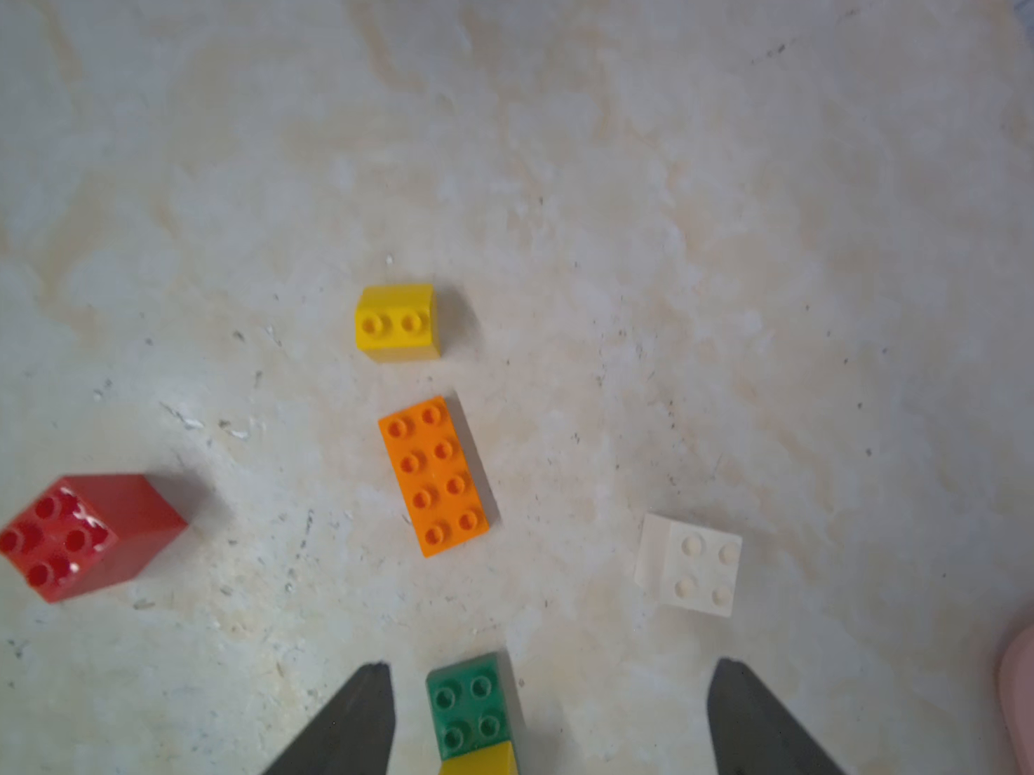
- In a top-to-bottom list of what's in the photo, would the green brick near column 464, row 687 be placed ahead of the orange brick near column 421, row 442?
= no
- To drag a selection box from the center of the orange brick near column 421, row 442 to the center of the green brick near column 464, row 687 in top-origin pixel coordinates, would the y displacement be positive or negative?
= positive
